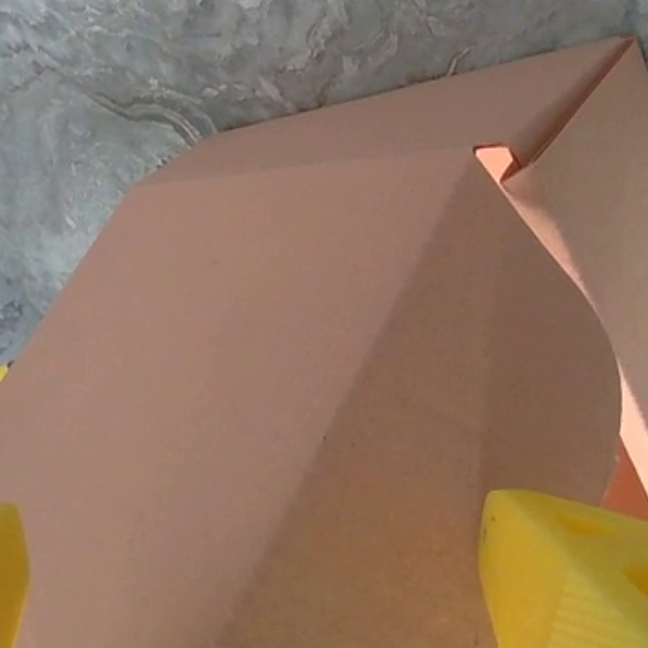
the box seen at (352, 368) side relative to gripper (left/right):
Right
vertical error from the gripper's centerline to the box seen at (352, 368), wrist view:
16 mm up
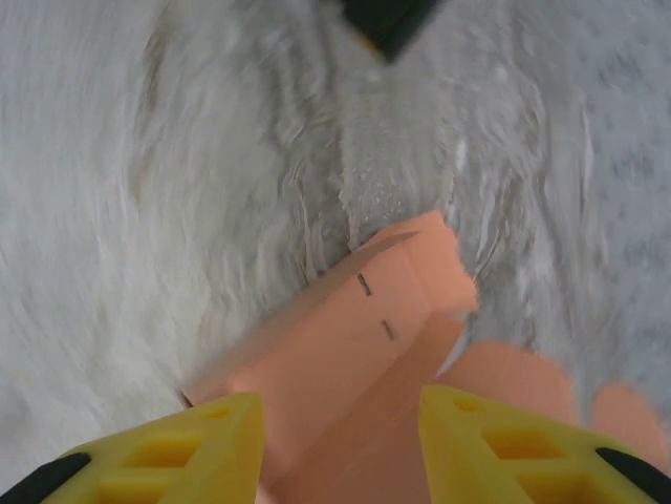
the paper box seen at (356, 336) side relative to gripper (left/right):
Right
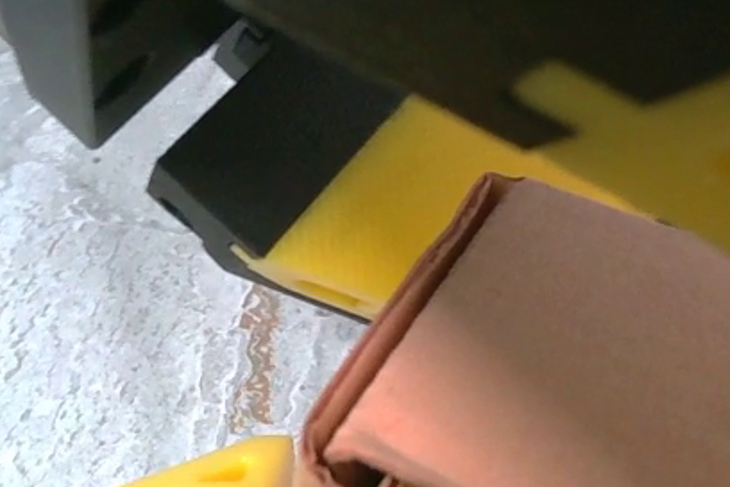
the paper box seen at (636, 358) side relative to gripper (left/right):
Right
